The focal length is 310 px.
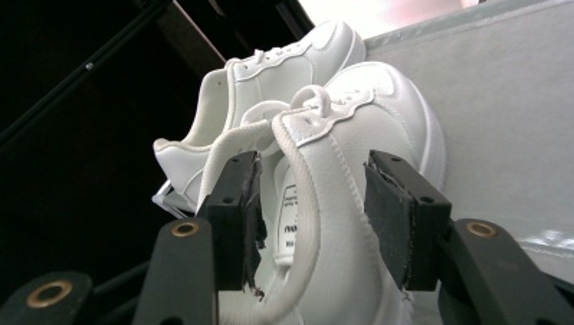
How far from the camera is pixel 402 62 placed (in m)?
0.308

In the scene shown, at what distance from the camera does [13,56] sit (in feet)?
3.130

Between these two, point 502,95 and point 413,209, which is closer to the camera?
point 413,209

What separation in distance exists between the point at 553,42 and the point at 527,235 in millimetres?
153

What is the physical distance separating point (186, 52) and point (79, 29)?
1.278 feet

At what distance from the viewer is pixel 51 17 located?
1.013 meters

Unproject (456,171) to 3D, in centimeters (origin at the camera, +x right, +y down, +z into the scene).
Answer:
(10.9, 0.6, 20.0)

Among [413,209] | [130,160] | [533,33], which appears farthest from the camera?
[130,160]

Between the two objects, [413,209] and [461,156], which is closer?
[413,209]

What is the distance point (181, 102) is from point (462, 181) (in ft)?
4.295

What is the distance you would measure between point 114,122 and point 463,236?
4.318 ft

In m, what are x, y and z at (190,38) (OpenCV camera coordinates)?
(-0.418, -0.540, 1.343)

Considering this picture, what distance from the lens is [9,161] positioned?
0.977m

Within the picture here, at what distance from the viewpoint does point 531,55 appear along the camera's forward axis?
0.222m

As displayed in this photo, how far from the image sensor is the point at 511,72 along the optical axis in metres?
0.223

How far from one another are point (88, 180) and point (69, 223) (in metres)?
0.163

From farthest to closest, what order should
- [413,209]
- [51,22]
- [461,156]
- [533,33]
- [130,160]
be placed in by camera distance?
[130,160] > [51,22] > [533,33] > [461,156] > [413,209]

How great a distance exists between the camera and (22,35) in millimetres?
967

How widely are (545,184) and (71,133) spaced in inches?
50.44

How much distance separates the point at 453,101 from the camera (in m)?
0.239

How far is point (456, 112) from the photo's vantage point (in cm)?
23.1

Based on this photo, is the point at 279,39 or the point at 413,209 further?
the point at 279,39

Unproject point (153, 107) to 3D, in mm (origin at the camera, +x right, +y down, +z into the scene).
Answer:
(-545, -226, 1267)
